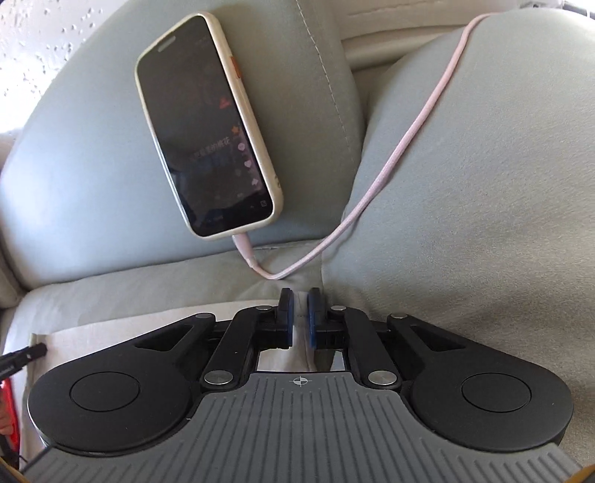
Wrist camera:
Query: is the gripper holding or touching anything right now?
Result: it doesn't look like it's holding anything.
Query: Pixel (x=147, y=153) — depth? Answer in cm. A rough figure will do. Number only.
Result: 18
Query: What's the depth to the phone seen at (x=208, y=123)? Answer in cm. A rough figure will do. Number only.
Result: 15
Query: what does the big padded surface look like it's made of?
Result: grey leather or faux leather
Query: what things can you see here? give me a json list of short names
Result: ["phone", "pink cable", "grey padded seat", "beige cloth", "black and grey gripper"]
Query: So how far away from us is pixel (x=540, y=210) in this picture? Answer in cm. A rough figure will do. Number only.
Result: 7
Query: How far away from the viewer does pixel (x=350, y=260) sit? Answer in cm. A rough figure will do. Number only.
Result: 15
